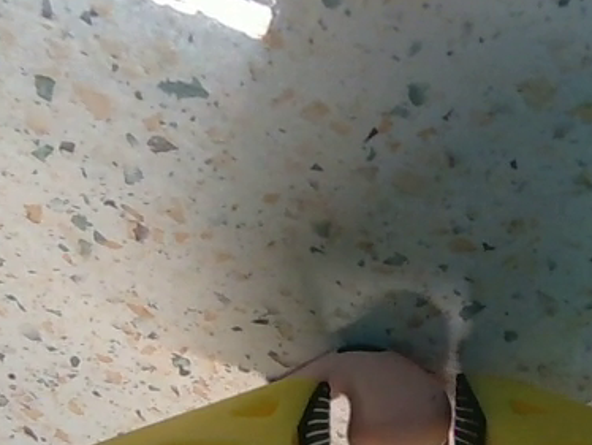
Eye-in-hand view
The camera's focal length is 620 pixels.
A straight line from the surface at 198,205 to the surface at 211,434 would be 28 mm long.
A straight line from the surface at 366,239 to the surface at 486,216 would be 16 mm long.
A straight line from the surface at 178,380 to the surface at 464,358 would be 48 mm long.
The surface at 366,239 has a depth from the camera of 82 mm.
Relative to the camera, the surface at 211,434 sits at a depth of 75 mm.
